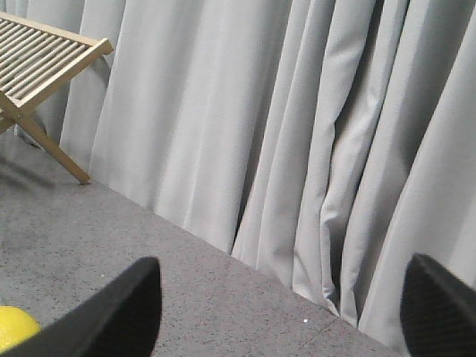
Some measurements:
(1) The gripper needs to line up with the lemon at x=19, y=326; what side-to-side move does that take in m? Format: JSON Count right as positive.
Solution: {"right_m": -0.199}
(2) What's the remaining forward stroke to the lemon at x=19, y=326 in m? Format: JSON
Solution: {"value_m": 0.169}
(3) Camera frame question: should the TCP go up or down to point at the lemon at x=19, y=326? Format: JSON
Solution: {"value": "down"}
